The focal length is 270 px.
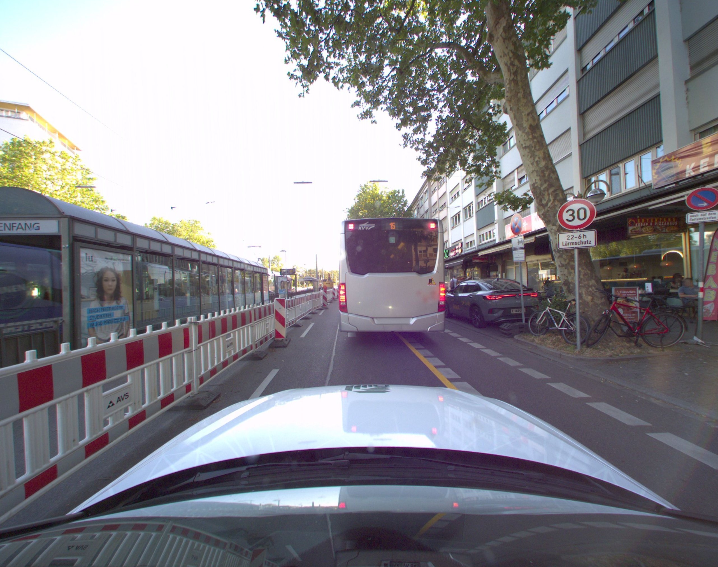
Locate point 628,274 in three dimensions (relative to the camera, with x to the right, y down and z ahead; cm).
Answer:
(1526, -51, 1510)

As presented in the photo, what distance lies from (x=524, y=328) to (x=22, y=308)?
1155 cm

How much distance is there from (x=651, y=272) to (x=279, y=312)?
2053 centimetres

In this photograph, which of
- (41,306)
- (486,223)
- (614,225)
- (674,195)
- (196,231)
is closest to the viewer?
(41,306)

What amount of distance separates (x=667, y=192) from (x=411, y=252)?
721cm

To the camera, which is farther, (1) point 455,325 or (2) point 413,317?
(1) point 455,325

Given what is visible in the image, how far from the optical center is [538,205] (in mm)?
5790

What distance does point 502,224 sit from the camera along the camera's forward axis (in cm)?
1891

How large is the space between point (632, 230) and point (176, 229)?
68.2 meters

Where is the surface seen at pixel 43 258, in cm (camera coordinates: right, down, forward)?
(-707, -56, 621)

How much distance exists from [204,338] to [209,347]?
23cm

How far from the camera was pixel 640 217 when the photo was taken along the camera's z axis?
30.5ft

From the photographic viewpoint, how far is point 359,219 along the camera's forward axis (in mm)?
6409

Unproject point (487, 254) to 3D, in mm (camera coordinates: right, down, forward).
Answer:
(9637, -2153, 20080)

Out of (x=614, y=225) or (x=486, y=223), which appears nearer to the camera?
(x=614, y=225)

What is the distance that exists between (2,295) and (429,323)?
865 cm

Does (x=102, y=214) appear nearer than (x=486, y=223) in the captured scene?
Yes

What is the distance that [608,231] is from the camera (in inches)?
424

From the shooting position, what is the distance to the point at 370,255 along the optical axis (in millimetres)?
6339

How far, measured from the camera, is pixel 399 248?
630cm

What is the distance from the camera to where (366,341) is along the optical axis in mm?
6274

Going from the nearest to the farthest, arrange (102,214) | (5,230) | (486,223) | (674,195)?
(5,230), (102,214), (674,195), (486,223)

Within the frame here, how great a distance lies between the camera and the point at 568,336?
234 inches
